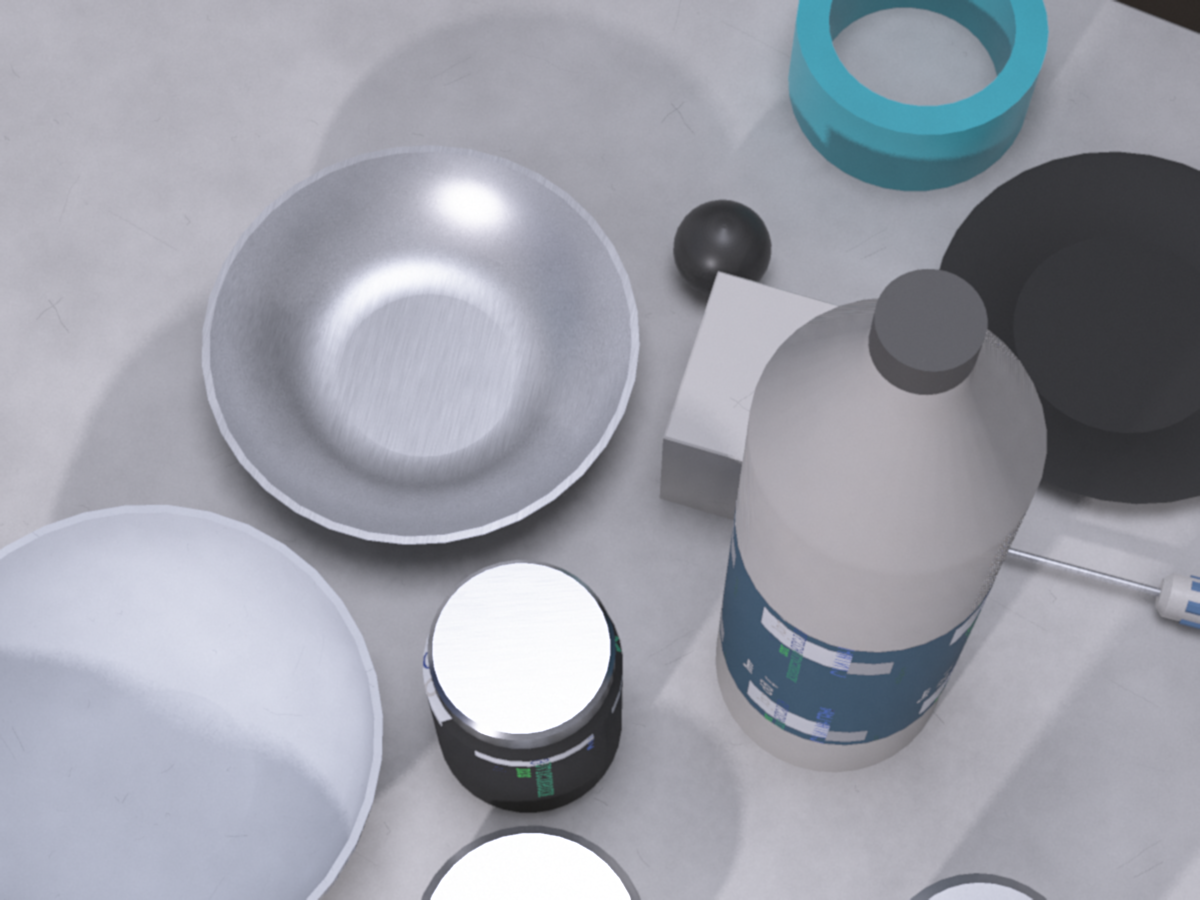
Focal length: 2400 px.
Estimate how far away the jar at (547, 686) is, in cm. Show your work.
Real size ~ 6.8 cm
Edge pixels: (425, 686), (622, 686)
Size in the image = 622 - 425 = 197 px
Distance = focal length * real size / size in the image = 2400 * 6.8 / 197 = 82.8 cm
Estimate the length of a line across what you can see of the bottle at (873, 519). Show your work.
Real size ~ 8.9 cm
Edge pixels: (743, 460), (996, 576)
Size in the image = sqrt((996 - 743)**2 + (576 - 460)**2) = 278 px
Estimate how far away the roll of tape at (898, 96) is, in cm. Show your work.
Real size ~ 10.1 cm
Edge pixels: (789, 96), (1031, 96)
Size in the image = 1031 - 789 = 242 px
Distance = focal length * real size / size in the image = 2400 * 10.1 / 242 = 100.2 cm
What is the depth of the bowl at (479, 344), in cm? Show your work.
Real size ~ 16.9 cm
Edge pixels: (202, 344), (638, 344)
Size in the image = 638 - 202 = 436 px
Distance = focal length * real size / size in the image = 2400 * 16.9 / 436 = 93.0 cm
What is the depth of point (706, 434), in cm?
89.0
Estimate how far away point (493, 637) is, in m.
0.82
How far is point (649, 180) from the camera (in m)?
1.00
